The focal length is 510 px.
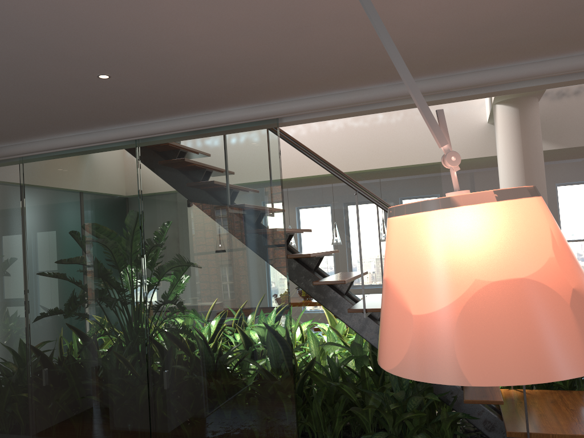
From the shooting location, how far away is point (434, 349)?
661 mm

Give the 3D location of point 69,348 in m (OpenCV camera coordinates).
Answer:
(-1.41, 0.82, 3.21)

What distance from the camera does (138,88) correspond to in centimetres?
236

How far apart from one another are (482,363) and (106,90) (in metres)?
2.19

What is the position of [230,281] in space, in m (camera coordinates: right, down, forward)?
(-0.35, 0.36, 2.88)

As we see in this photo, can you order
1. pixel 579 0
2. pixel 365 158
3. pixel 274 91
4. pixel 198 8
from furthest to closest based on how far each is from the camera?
pixel 365 158 → pixel 274 91 → pixel 579 0 → pixel 198 8

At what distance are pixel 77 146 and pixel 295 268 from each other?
5.19ft

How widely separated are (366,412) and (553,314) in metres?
2.42

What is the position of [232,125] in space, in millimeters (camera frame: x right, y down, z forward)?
(-342, -534, 2898)

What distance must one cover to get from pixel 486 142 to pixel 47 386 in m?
4.06

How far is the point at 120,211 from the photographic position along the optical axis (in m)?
3.12

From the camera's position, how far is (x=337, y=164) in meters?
5.09

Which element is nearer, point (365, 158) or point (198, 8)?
point (198, 8)

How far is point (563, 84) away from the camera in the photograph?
8.11 feet

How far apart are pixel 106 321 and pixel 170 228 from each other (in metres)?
0.73

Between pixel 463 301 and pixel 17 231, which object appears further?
pixel 17 231

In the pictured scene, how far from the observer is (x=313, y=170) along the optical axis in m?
5.16

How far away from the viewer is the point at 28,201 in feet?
11.0

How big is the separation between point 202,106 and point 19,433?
251 cm

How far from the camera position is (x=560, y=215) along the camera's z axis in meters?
8.81

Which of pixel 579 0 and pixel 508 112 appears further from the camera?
pixel 508 112

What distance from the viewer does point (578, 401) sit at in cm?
302

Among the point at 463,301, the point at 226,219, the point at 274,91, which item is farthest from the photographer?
the point at 226,219
